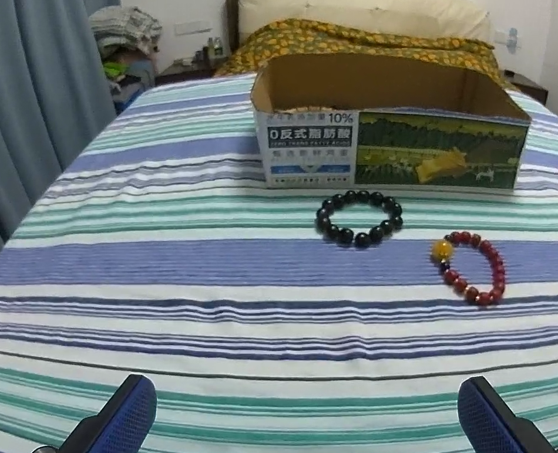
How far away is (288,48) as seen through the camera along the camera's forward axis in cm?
189.2

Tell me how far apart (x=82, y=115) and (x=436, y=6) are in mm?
2184

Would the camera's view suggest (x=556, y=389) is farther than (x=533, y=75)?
No

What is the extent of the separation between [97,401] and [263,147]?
251 mm

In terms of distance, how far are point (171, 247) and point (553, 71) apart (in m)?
3.043

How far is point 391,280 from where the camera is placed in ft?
0.823

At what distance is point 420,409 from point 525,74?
3046 mm

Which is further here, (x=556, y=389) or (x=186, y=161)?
(x=186, y=161)

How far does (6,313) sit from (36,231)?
11.7cm

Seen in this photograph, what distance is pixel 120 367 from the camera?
0.670ft

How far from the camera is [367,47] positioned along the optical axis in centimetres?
194.2

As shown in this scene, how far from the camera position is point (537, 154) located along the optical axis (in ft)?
1.347

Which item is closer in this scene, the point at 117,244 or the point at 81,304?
the point at 81,304

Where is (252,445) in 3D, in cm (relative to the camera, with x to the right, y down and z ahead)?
(-1.5, 11.3, 16.3)

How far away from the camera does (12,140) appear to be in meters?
1.190

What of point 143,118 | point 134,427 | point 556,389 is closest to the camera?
point 134,427

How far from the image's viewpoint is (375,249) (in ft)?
0.911

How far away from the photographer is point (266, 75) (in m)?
0.439

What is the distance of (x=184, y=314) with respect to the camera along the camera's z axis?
23.7 centimetres

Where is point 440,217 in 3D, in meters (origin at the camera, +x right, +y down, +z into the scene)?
(0.146, -0.011, 0.307)

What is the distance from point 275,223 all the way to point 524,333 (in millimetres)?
217

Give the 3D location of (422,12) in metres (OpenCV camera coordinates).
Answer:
(0.879, -1.426, 1.916)

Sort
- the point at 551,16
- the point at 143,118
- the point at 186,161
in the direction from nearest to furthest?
the point at 186,161 < the point at 143,118 < the point at 551,16
